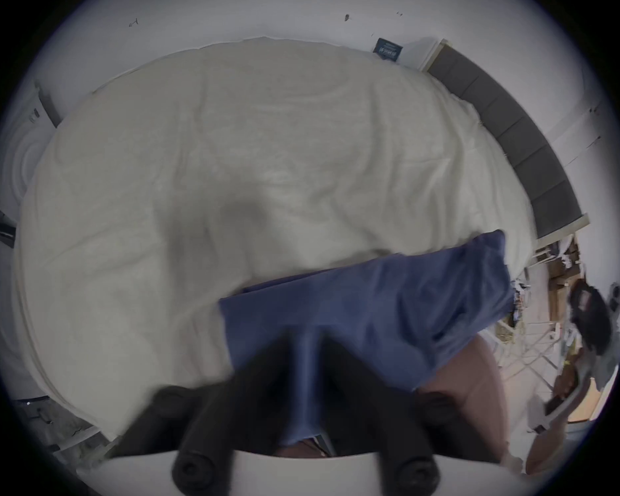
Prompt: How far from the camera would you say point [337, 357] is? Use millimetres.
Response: 75 millimetres from the camera.

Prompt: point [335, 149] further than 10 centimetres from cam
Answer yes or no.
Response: yes

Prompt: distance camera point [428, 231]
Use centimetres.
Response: About 23.9 centimetres from the camera.

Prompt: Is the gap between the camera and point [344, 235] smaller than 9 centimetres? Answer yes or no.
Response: no

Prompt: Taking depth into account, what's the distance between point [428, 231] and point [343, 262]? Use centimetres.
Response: Around 15.0 centimetres, point to point.

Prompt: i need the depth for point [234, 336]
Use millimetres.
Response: Somewhere near 141 millimetres.

